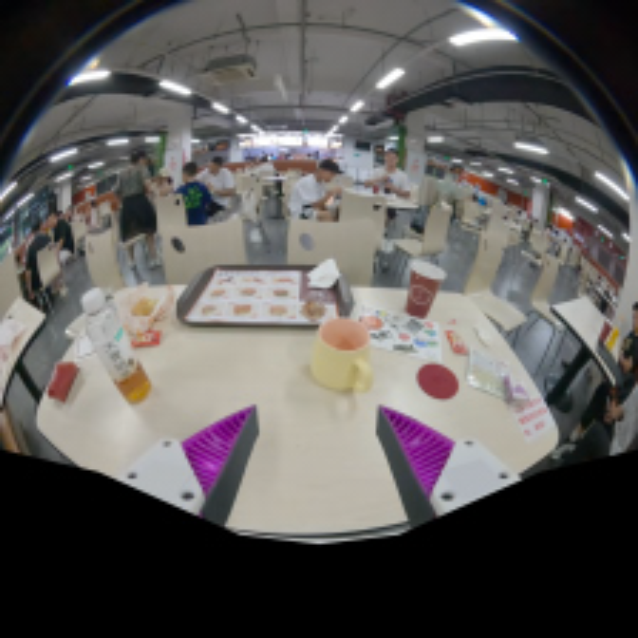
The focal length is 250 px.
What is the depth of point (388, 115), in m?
5.194
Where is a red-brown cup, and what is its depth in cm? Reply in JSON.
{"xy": [425, 280], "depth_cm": 53.4}
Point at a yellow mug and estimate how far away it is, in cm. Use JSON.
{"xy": [343, 368], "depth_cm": 37.3}
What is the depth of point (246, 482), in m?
0.261
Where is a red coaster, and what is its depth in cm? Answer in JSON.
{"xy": [437, 383], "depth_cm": 41.9}
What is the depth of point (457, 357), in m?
0.482
